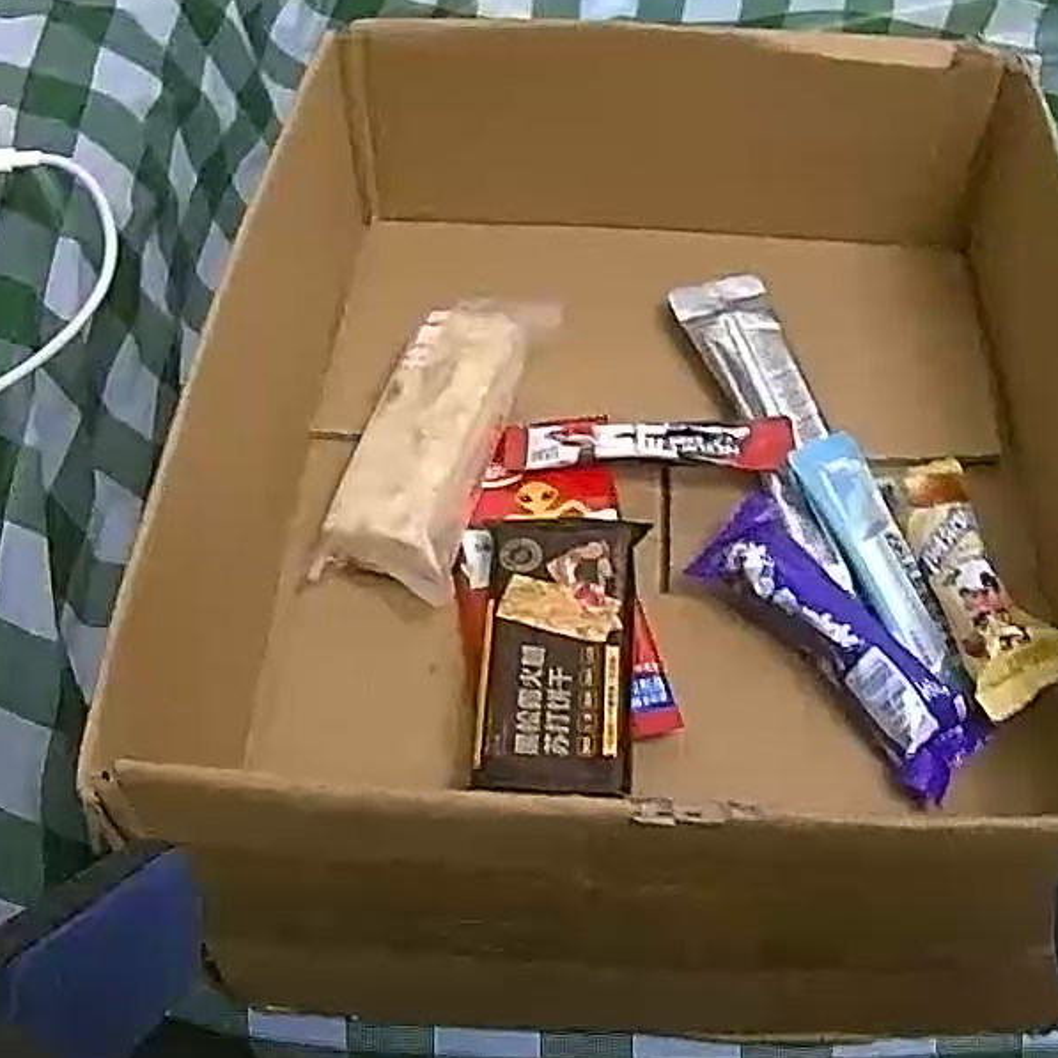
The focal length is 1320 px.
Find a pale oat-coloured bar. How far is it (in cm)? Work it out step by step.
Location: (431, 447)
Opposite edges: (367, 420), (488, 465)
Size in the image = √((488 − 367)² + (465 − 420)²) = 129 px
True size ≈ 4.6 cm
Depth = focal length × true size ÷ size in the image = 1320 × 4.6 ÷ 129 = 47.1 cm
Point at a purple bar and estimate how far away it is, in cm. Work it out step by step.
Location: (839, 642)
Opposite edges: (723, 523), (965, 761)
Size in the image = √((965 − 723)² + (761 − 523)²) = 339 px
True size ≈ 11.2 cm
Depth = focal length × true size ÷ size in the image = 1320 × 11.2 ÷ 339 = 43.6 cm
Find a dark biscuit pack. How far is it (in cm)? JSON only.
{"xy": [555, 656], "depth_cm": 39.9}
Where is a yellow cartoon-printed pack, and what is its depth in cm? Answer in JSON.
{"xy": [977, 589], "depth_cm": 41.1}
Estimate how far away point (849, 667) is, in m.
0.402
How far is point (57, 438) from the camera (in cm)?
41.4
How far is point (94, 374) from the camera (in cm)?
45.6
